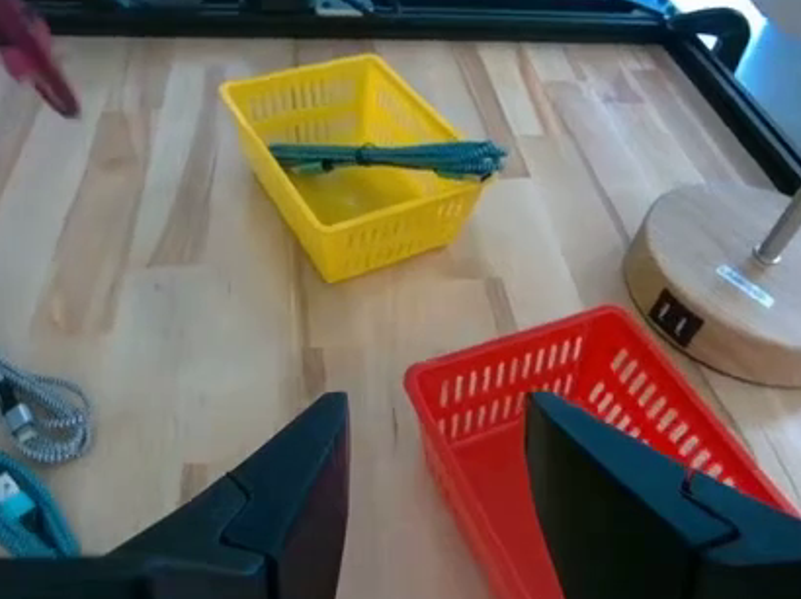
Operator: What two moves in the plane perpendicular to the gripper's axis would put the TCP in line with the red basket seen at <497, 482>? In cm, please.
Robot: Aligning the claw with the red basket seen at <497, 482> in gripper coordinates takes 3.7 cm to the right and 11.7 cm down.
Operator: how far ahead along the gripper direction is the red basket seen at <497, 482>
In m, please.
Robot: Around 0.150 m forward.
